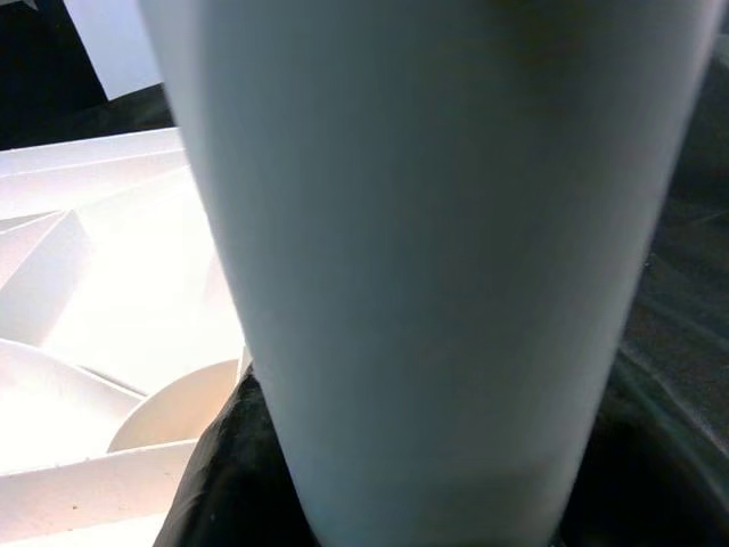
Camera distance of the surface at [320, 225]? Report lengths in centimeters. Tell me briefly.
I'd say 4.4 cm.
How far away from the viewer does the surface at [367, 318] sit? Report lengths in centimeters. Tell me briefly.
It's roughly 4.8 cm from the lens.
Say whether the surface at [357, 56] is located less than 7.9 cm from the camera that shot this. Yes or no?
yes
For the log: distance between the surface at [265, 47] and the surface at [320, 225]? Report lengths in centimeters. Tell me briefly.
Around 1.6 cm.
